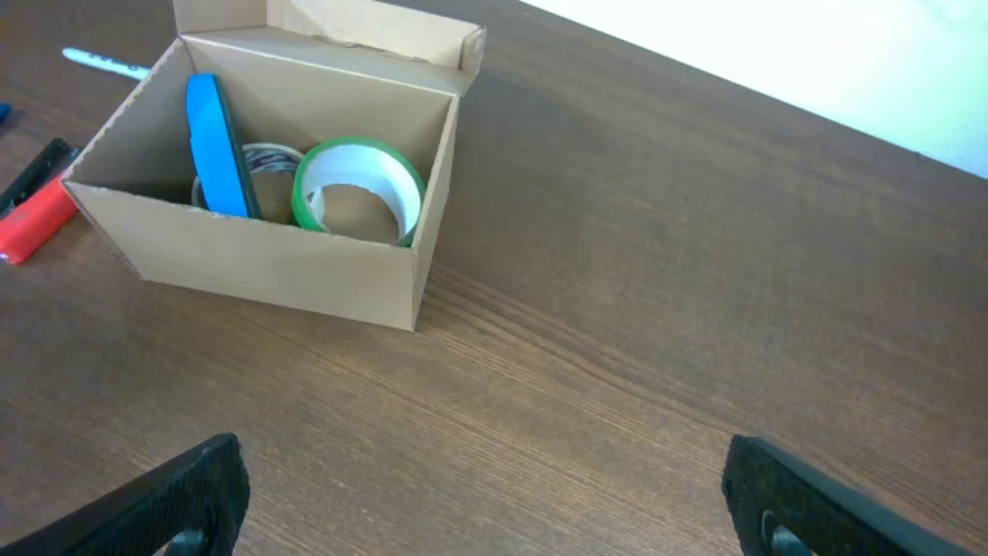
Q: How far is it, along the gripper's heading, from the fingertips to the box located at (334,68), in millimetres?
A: 293 mm.
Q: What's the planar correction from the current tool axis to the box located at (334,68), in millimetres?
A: 107 mm left, then 59 mm up.
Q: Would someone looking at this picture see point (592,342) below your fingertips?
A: No.
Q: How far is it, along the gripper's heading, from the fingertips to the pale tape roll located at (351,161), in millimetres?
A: 287 mm.
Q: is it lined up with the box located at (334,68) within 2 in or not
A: No.
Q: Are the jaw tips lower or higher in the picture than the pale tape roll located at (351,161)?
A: Lower.
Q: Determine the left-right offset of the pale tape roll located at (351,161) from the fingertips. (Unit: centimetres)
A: 10.1 cm left.
